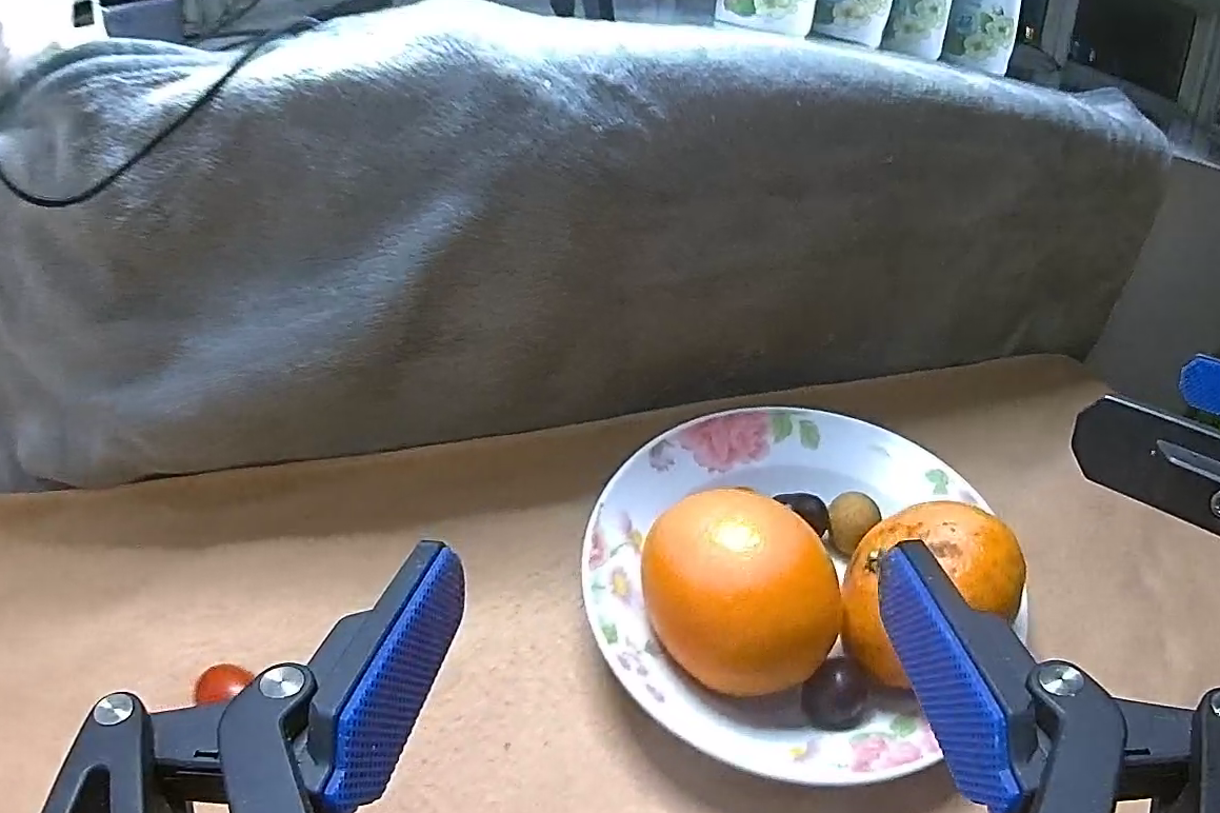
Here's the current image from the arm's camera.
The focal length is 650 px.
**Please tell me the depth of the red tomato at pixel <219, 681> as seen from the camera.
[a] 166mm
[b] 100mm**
a

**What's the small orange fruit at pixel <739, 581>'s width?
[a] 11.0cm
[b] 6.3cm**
b

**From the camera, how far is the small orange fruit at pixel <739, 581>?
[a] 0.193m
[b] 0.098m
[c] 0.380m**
a

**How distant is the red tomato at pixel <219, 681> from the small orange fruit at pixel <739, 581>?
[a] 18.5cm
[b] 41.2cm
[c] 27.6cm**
a

